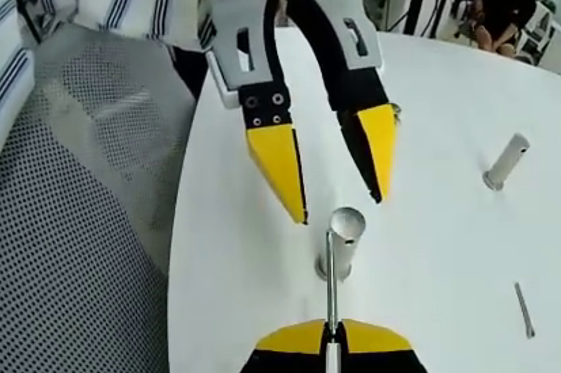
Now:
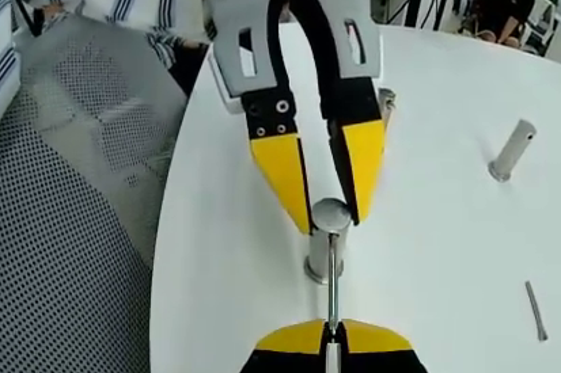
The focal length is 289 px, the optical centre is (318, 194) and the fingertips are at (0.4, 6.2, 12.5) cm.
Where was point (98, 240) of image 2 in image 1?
[108, 238]
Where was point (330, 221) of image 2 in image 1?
[345, 230]
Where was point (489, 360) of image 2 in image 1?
[481, 356]
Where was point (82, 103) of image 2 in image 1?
[92, 104]
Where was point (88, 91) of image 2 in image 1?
[99, 92]
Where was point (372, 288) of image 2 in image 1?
[373, 290]
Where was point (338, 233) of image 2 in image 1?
[352, 241]
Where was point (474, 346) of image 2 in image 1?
[467, 344]
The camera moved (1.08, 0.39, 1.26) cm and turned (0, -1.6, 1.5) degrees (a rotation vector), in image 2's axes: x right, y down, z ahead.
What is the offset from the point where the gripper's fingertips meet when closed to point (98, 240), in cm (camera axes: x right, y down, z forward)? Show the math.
Match in image 1: (108, 238)
Lens distortion: too large to triangulate
Depth by eye ≈ 16.5 cm
Right of the camera ≈ -16.2 cm
Down from the camera ≈ 3.4 cm
Offset = (right, down, depth) − fingertips = (-16.2, 3.4, 16.5) − (0.4, 6.2, 12.5) = (-16.6, -2.8, 4.0) cm
Would closing now pinch that exact spot? no
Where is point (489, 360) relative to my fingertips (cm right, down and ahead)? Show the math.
Match in image 1: (481, 356)
Lens distortion: too large to triangulate
Depth by eye ≈ 14.6 cm
Right of the camera ≈ 11.5 cm
Down from the camera ≈ 11.2 cm
Offset = (right, down, depth) − fingertips = (11.5, 11.2, 14.6) − (0.4, 6.2, 12.5) = (11.1, 5.0, 2.1) cm
Would closing now pinch that exact spot? no
